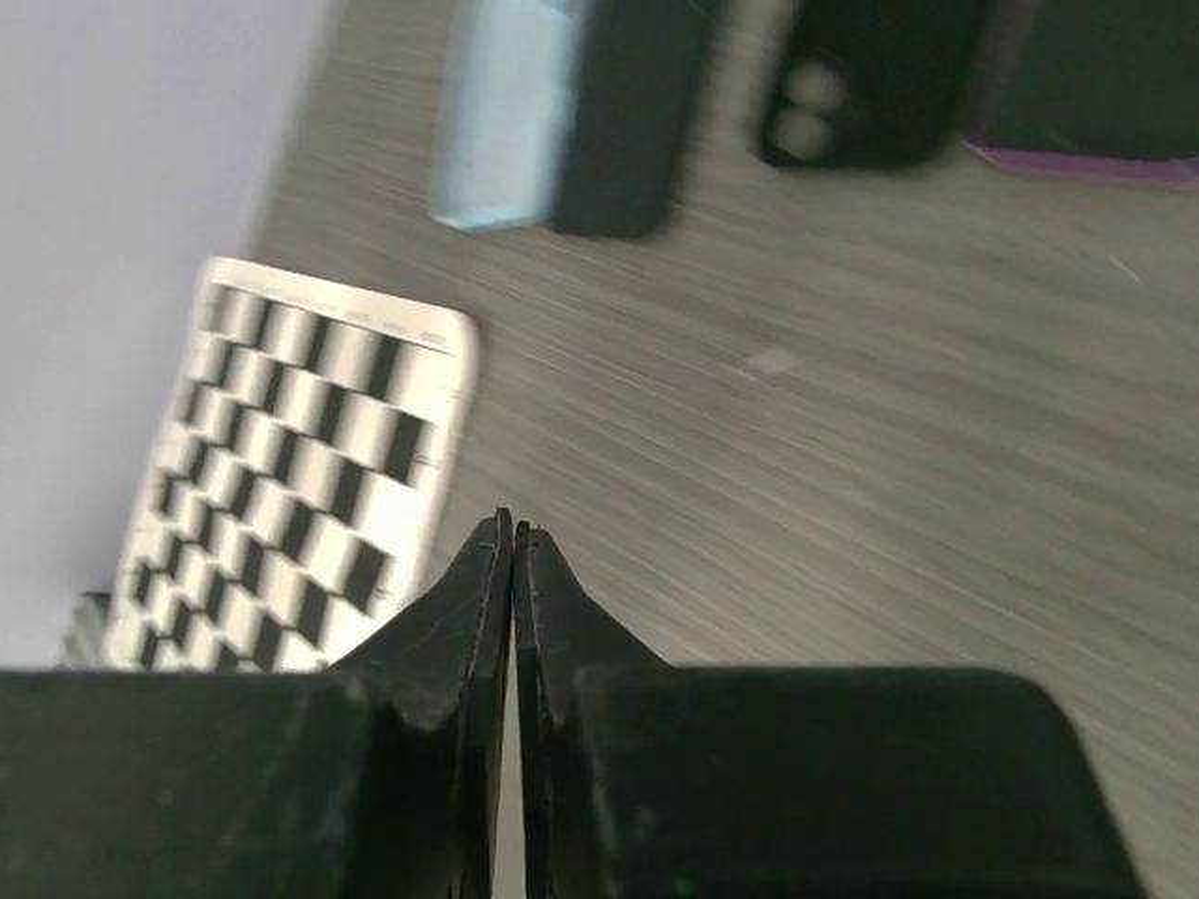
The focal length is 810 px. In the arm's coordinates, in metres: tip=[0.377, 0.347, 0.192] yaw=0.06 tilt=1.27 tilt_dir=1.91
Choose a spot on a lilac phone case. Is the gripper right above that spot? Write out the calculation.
Lilac phone case: at (1179, 173)
Spot straight below the gripper: (854, 609)
Error right in the picture ~ 0.107 m
Error up in the picture ~ 0.112 m
Picture right, in the arm's axes = (cos(yaw), sin(yaw)) = (cos(0.06), sin(0.06)) = (0.998, 0.060)
Picture up, in the arm's axes = (-sin(yaw), cos(yaw)) = (-0.060, 0.998)
Move = error right * picture right + error up * picture up = 0.107 * (0.998, 0.060) + 0.112 * (-0.060, 0.998) = (0.100, 0.118) m
New position = tip + move = (0.377, 0.347) + (0.100, 0.118) = (0.477, 0.465) m
Length of the move = sqrt(0.100**2 + 0.118**2) = 0.155 m
Lined up (within 0.02 m)? 0.155 >= 0.02, so no
